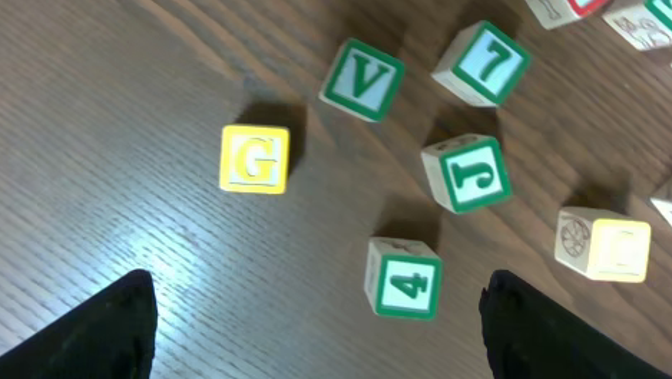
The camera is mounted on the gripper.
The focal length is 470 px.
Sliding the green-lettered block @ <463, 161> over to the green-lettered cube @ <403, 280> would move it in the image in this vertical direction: down.
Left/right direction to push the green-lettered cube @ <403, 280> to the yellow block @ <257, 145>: left.
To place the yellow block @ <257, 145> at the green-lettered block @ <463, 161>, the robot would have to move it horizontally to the right in the image.
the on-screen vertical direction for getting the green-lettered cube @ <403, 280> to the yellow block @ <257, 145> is up
